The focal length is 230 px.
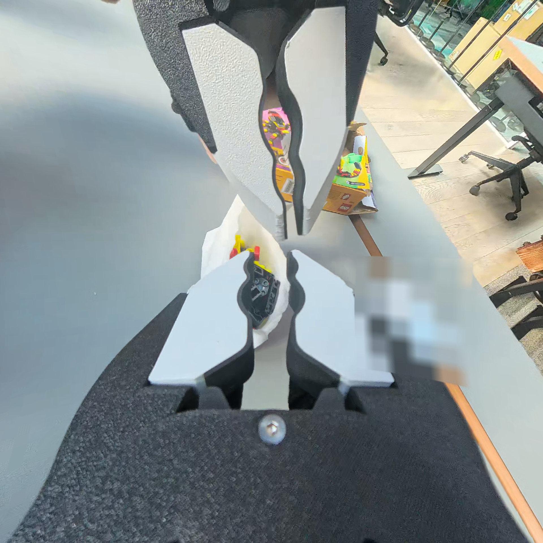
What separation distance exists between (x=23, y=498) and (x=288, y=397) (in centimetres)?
18.7

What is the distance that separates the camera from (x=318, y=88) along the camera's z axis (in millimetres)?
97

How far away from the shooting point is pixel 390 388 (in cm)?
6.2

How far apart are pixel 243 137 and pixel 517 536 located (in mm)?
133

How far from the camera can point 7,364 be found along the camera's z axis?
0.538 feet

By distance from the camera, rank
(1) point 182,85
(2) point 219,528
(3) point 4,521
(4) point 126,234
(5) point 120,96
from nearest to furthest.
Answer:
(2) point 219,528
(1) point 182,85
(3) point 4,521
(4) point 126,234
(5) point 120,96

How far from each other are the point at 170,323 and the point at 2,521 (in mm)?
193

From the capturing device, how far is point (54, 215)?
21.1cm

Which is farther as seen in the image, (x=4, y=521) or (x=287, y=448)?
(x=4, y=521)

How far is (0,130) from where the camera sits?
0.224 metres

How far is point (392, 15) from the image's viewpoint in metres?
2.032

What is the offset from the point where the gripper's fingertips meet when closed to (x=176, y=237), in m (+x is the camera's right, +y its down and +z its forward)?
(-0.099, -0.026, 0.096)

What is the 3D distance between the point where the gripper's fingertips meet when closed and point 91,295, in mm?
166

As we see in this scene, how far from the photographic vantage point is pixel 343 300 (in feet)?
0.299

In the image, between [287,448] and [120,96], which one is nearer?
[287,448]

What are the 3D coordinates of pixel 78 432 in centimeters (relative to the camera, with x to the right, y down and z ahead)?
(-4.4, 3.6, 5.2)

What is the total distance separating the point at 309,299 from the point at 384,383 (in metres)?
0.038

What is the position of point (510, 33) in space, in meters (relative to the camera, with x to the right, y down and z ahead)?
(2.620, -2.614, 2.502)

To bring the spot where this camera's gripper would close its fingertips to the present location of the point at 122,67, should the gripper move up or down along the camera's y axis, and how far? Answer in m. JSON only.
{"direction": "up", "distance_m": 0.262}

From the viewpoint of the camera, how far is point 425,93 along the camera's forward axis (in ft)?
8.064

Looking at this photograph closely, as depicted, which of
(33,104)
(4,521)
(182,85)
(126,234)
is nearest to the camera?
(182,85)

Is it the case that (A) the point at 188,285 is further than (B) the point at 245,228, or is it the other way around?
(A) the point at 188,285

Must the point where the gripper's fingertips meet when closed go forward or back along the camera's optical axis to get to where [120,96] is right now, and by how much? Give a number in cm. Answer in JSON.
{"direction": "forward", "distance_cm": 14.2}

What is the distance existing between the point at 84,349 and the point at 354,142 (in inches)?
16.52

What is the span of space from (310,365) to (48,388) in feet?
0.682

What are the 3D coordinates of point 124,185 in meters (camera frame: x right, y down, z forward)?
(-0.156, -0.092, 0.243)

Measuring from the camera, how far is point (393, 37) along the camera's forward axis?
2.821 m
